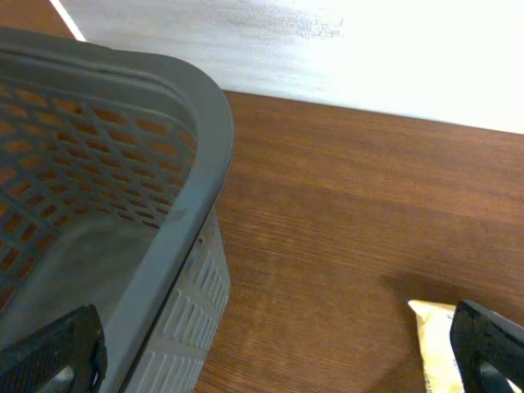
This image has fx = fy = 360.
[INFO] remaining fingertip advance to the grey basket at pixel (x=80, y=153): 23.7 cm
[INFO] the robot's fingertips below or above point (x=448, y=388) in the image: above
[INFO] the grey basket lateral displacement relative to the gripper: left 18.3 cm
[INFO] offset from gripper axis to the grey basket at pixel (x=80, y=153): left 18.3 cm, down 3.4 cm
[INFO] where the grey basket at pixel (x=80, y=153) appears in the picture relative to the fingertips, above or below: above
